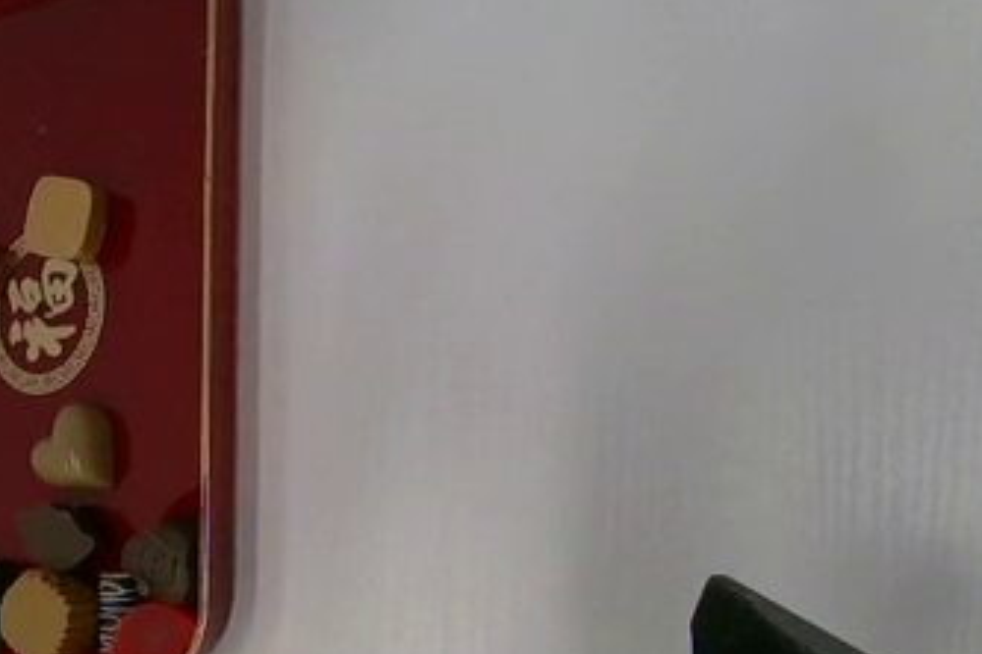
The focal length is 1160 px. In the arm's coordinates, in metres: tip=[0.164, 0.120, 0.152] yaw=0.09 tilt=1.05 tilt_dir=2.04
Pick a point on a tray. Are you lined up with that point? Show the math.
Tray: pixel (72, 48)
Spot straight below the gripper: (679, 569)
Gap right in the picture ≈ -0.199 m
Gap up in the picture ≈ 0.167 m
Picture right, in the arm's axes = (cos(yaw), sin(yaw)) = (cos(0.09), sin(0.09)) = (0.996, 0.090)
Picture up, in the arm's axes = (-sin(yaw), cos(yaw)) = (-0.090, 0.996)
Move = gap right × picture right + gap up × picture up = -0.199 × (0.996, 0.090) + 0.167 × (-0.090, 0.996) = (-0.213, 0.148) m
New position = tip + move = (0.164, 0.120) + (-0.213, 0.148) = (-0.049, 0.268) m
Distance to move = √((-0.213)² + 0.148²) = 0.259 m
Lined up (within 0.02 m)? 0.259 ≥ 0.02, so no
